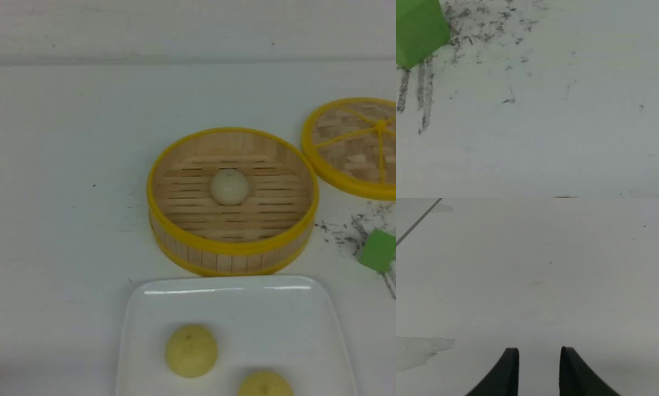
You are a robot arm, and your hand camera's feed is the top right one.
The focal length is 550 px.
| the small green cube seen at (403, 21) z-depth | 325 millimeters |
| the point at (656, 195) z-depth | 255 millimeters |
| the point at (418, 23) z-depth | 333 millimeters |
| the point at (493, 194) z-depth | 269 millimeters |
| the point at (658, 133) z-depth | 281 millimeters |
